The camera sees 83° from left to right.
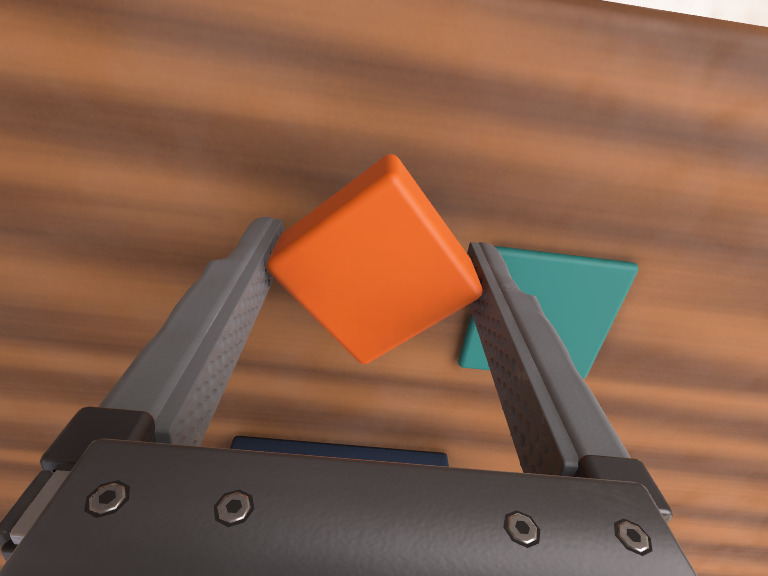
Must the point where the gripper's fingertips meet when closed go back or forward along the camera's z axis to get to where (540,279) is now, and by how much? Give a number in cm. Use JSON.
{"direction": "forward", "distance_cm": 3.0}

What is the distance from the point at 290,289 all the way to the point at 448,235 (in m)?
0.052

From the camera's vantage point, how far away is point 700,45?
0.510 feet

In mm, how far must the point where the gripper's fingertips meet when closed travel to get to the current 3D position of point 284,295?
63

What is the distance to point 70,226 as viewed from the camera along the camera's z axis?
0.622 ft

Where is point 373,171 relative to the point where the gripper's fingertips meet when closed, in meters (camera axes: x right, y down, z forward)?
(0.000, -0.020, -0.039)

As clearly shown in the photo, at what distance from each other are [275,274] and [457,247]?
58 mm

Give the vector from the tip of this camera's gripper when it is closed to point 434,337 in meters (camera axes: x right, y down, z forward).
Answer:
(0.029, 0.040, 0.054)

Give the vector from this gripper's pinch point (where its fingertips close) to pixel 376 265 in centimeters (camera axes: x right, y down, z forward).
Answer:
(0.1, 0.8, -3.8)

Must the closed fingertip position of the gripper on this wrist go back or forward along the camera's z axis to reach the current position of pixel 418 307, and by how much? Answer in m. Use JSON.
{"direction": "back", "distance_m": 0.031}

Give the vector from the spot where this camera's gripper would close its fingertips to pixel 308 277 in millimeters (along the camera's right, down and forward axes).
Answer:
(-20, 12, -36)

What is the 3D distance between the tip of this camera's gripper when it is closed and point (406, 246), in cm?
4.3

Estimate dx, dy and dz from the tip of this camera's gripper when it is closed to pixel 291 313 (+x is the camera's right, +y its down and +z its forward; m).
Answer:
(-0.042, 0.027, 0.046)

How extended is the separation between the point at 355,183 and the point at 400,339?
52 mm

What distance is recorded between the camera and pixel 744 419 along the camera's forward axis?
253 millimetres

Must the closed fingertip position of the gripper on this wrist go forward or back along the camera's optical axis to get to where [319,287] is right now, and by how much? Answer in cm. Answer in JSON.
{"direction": "back", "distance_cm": 3.4}

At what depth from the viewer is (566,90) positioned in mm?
163

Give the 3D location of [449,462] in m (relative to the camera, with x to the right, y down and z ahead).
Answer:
(0.041, 0.110, 0.271)

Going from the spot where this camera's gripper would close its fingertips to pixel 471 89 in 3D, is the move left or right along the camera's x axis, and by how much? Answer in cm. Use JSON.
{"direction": "right", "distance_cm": 3.6}

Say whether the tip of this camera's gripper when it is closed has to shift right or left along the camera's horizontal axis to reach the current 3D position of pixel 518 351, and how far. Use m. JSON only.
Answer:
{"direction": "right", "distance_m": 0.037}
